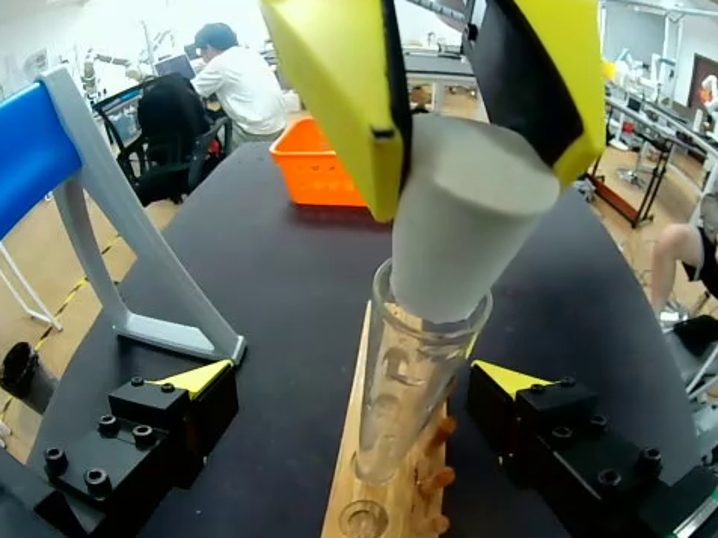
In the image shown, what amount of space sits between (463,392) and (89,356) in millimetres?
395

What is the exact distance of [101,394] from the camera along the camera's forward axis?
231 millimetres

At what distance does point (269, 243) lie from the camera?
39.6 centimetres

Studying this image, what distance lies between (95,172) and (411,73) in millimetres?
1622

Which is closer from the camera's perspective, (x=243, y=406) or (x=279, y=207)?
(x=243, y=406)

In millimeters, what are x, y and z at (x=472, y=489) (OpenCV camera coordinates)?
(85, 164, 186)

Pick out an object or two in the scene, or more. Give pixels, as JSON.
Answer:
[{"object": "clear test tube", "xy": [414, 360]}, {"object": "white tapered stopper", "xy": [469, 223]}]

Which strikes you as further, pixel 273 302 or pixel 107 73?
pixel 107 73

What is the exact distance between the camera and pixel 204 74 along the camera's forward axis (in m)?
1.330

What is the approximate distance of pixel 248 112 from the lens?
4.944 ft

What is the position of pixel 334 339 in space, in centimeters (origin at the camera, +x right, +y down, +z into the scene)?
(-2.3, 6.6, 29.2)

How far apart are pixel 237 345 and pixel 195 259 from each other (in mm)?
167

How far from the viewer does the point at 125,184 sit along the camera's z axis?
6.39 inches

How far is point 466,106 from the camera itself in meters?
3.437

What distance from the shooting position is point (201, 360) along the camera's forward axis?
27.3 centimetres

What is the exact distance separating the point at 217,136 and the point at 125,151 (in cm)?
44.3

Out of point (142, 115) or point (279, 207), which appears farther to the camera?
point (142, 115)

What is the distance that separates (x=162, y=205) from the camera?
6.504ft
